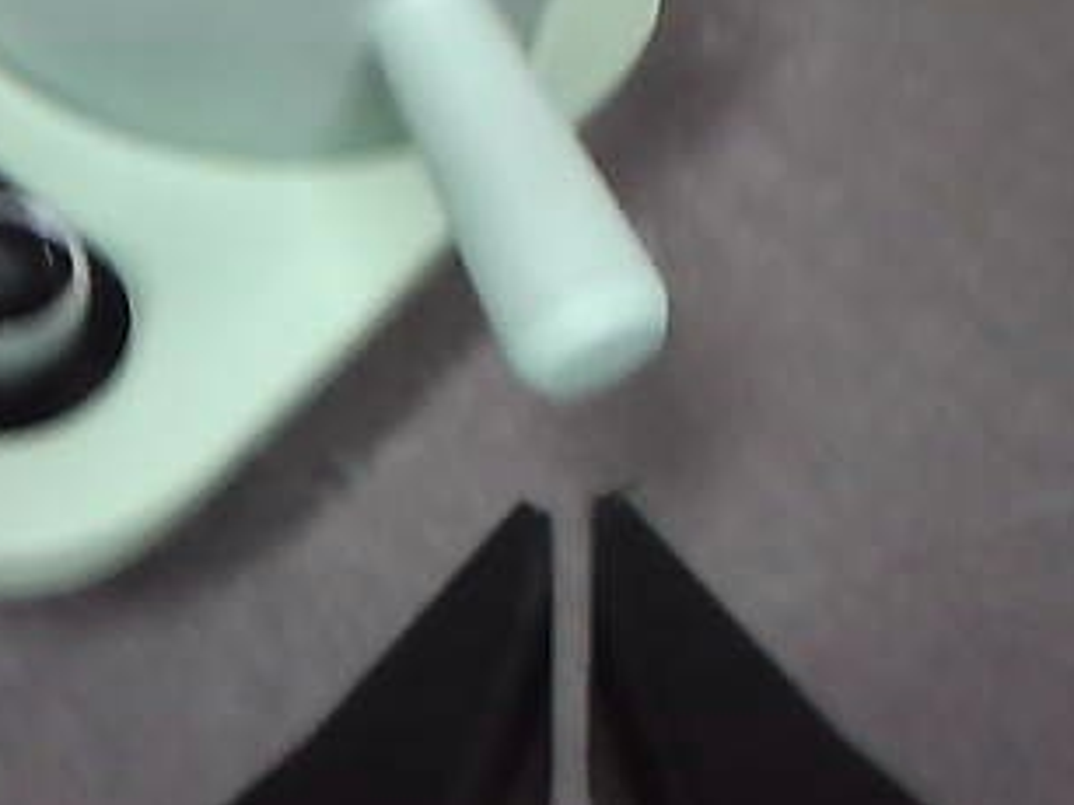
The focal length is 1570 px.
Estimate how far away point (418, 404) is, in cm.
39.3
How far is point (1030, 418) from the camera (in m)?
0.458
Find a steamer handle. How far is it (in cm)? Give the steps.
Position in the image: (519, 183)
Endpoints: (447, 210), (578, 144)
Apparent size = sqrt((578 - 447)**2 + (210 - 144)**2) = 147 px
True size ~ 2.8 cm
Depth = focal length * true size / apparent size = 1570 * 2.8 / 147 = 29.9 cm
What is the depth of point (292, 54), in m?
0.315
